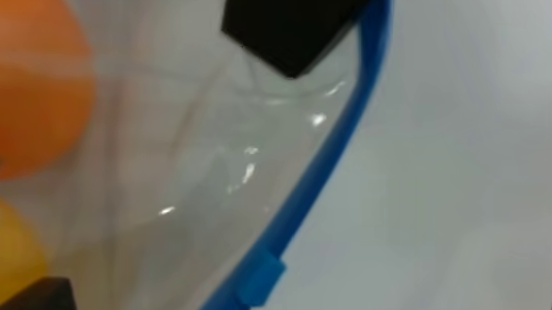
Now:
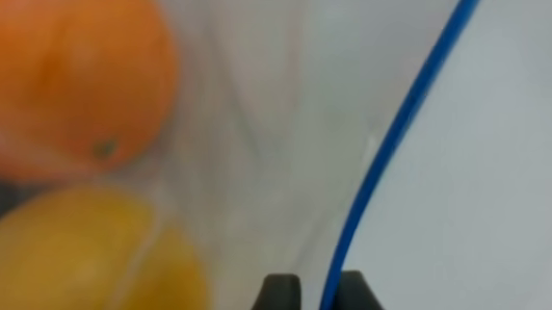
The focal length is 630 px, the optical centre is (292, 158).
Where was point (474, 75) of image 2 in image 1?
[354, 163]
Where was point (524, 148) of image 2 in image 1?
[384, 231]
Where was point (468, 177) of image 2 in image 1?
[336, 248]
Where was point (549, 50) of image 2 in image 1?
[416, 154]
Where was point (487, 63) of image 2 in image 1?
[366, 156]
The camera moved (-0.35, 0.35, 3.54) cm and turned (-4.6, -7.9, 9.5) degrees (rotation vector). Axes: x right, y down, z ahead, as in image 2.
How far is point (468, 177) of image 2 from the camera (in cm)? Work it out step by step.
Match in image 1: (336, 248)
Lens distortion: small
Corrected for the turn = (336, 248) rotated by (4.6, 7.9, -9.5) degrees = (434, 183)
Shift in x = 434 − 468 = -34 px
Pixels from centre = 434 − 292 = 142 px
Depth = (focal length × move right − pixels from centre × move ahead) / shift = (630 × (-0.35) − 142 × 3.54) / (-34) = (-220.5 − 502.68) / (-34) = -723.18 / (-34) = 21.3 cm
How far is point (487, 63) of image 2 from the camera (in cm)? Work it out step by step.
Match in image 1: (366, 156)
Lens distortion: small
Corrected for the turn = (366, 156) rotated by (4.6, 7.9, -9.5) degrees = (451, 85)
Shift in x = 451 − 487 = -36 px
Pixels from centre = 451 − 292 = 159 px
Depth = (focal length × move right − pixels from centre × move ahead) / shift = (630 × (-0.35) − 159 × 3.54) / (-36) = (-220.5 − 562.86) / (-36) = -783.36 / (-36) = 21.8 cm
